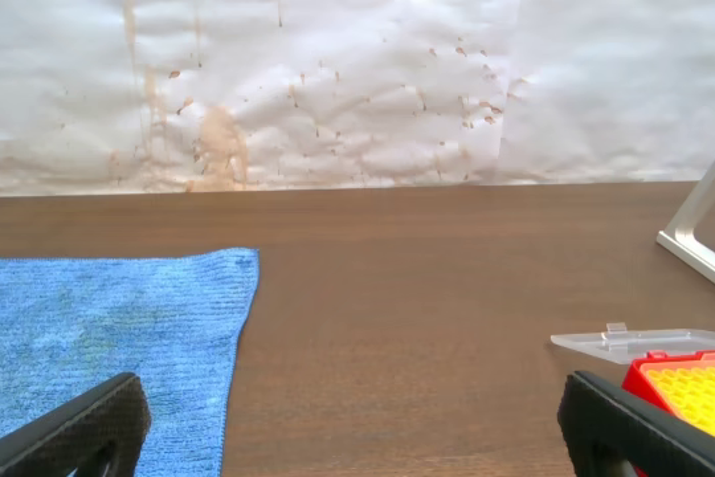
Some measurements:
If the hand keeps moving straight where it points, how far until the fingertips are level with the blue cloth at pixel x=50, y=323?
Something like 0.205 m.
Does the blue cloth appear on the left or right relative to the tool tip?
It's left for the blue cloth.
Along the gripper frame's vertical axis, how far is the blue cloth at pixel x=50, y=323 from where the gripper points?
Shift 0.151 m down.
